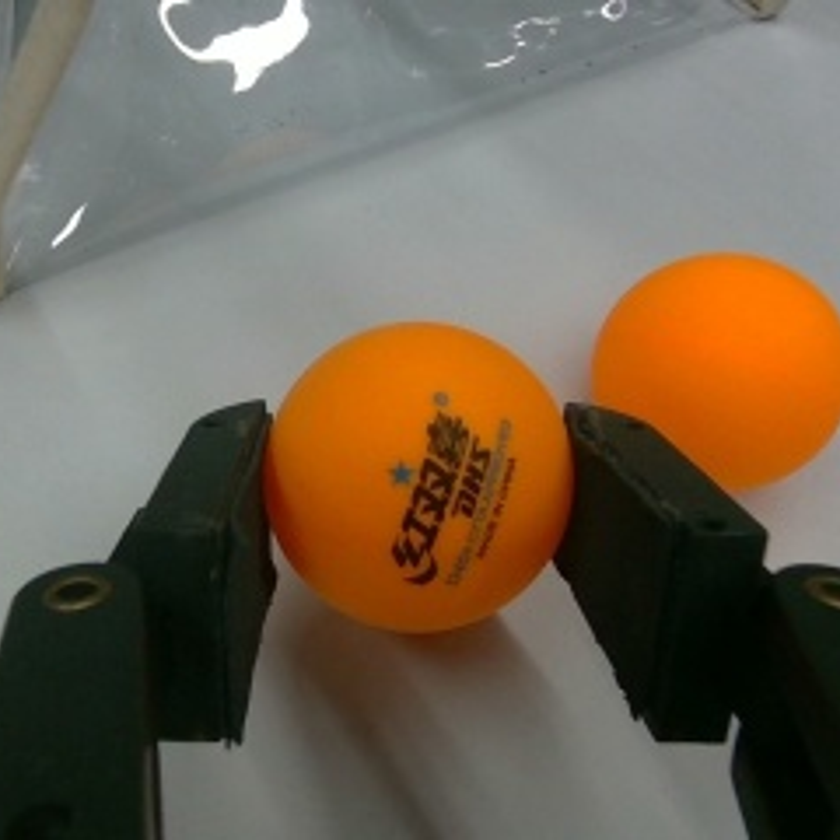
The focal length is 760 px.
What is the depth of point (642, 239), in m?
0.17
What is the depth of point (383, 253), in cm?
16.3
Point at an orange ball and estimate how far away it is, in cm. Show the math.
Location: (722, 358)
Edge pixels: (628, 292), (836, 429)
Apparent size = sqrt((836 - 628)^2 + (429 - 292)^2) = 249 px
Real size ≈ 3.8 cm
Depth = focal length * real size / apparent size = 760 * 3.8 / 249 = 11.6 cm
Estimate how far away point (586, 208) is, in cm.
17.6
